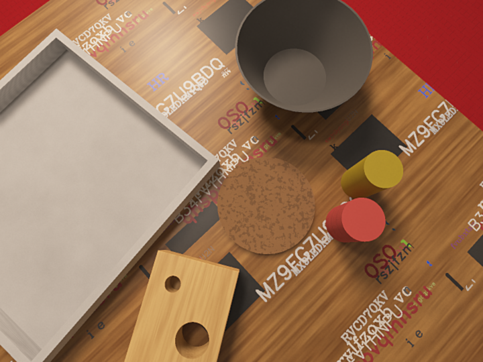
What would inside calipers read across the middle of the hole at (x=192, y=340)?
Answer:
2.8 centimetres
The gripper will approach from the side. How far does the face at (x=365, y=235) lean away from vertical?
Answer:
90°
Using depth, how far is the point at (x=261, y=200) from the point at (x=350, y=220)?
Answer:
8.6 centimetres
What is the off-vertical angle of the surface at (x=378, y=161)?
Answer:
90°
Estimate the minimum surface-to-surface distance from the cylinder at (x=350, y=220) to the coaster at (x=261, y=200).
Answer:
1.3 centimetres
